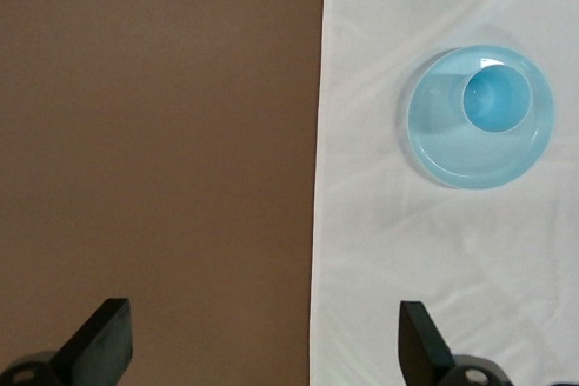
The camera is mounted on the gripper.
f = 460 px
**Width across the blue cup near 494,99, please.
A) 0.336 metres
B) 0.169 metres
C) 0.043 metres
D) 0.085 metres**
D) 0.085 metres

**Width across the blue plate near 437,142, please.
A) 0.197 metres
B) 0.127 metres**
A) 0.197 metres

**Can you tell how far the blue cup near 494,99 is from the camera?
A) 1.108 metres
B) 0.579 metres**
B) 0.579 metres

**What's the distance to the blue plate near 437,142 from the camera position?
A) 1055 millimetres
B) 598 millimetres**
B) 598 millimetres

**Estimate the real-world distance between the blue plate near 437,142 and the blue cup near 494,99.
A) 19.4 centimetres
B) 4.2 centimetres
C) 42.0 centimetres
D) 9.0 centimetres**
D) 9.0 centimetres

